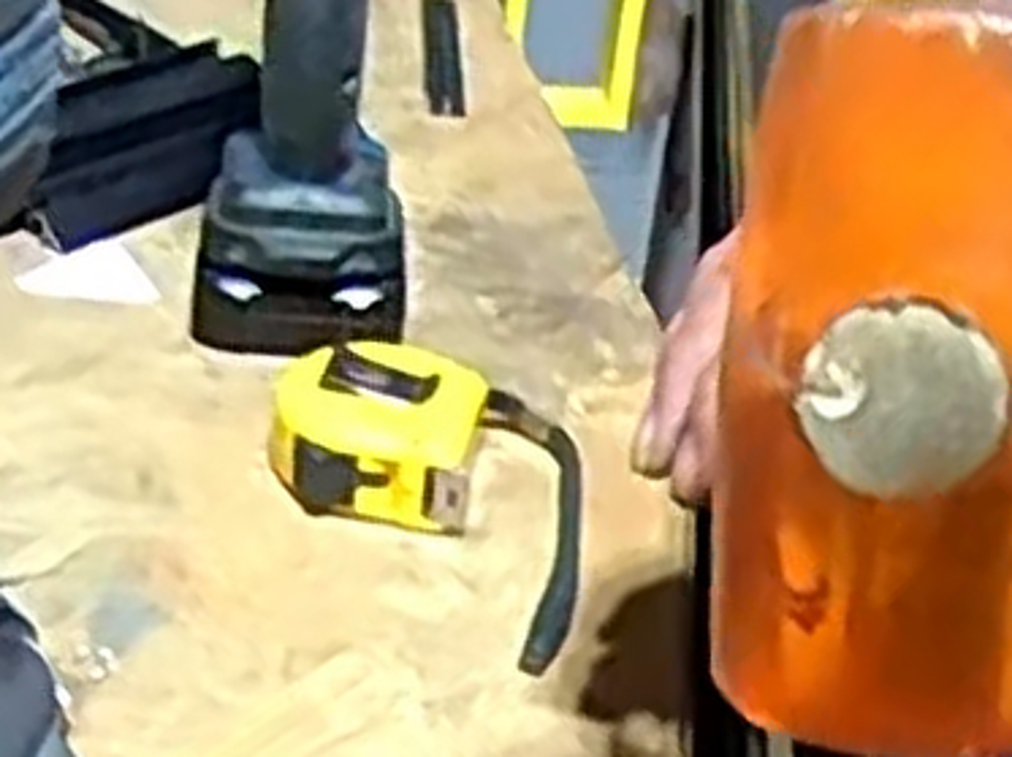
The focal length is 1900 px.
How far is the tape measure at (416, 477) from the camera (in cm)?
56.2
